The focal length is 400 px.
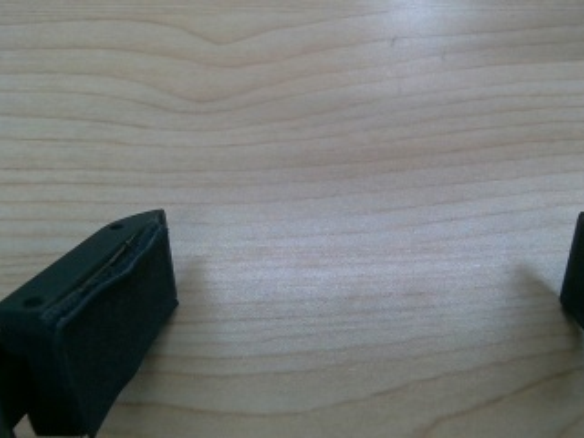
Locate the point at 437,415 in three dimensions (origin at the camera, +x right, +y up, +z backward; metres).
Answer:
(0.032, -0.043, -0.083)

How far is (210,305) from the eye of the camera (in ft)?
0.322

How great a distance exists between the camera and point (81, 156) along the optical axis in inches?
4.72

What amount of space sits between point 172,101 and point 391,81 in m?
0.068

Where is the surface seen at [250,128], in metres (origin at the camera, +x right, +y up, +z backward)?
(-0.012, 0.027, -0.119)

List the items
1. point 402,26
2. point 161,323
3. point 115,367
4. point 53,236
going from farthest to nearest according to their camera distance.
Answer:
point 402,26
point 53,236
point 161,323
point 115,367

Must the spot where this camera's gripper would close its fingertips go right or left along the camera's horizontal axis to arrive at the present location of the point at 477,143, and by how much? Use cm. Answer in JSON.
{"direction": "right", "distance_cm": 3.4}

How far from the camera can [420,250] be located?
0.099 meters

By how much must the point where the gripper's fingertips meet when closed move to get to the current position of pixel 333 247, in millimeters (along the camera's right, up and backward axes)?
(-9, -5, 9)

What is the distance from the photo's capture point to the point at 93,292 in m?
0.064

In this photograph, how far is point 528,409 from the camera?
8.2 cm

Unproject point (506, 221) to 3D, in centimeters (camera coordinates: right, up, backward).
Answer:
(5.7, -0.1, -10.0)

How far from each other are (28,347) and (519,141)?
12.2cm

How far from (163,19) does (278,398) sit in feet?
0.420

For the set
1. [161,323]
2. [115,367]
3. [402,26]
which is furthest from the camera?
[402,26]

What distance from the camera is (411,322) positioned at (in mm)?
92

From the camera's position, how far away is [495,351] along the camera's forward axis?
0.286ft

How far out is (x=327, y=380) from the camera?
8.8 centimetres

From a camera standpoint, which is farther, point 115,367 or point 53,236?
point 53,236

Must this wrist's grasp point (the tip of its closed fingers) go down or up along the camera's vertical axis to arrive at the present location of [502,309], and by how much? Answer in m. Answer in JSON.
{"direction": "down", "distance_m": 0.020}

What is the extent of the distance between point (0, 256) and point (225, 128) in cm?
6.7

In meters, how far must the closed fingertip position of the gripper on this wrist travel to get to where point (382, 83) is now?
0.047

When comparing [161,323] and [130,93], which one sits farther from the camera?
[130,93]

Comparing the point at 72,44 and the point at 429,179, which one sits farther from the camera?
the point at 72,44

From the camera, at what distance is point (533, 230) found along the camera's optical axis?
98 mm

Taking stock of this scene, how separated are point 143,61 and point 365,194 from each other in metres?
0.086

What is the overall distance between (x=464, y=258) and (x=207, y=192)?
7.1 cm
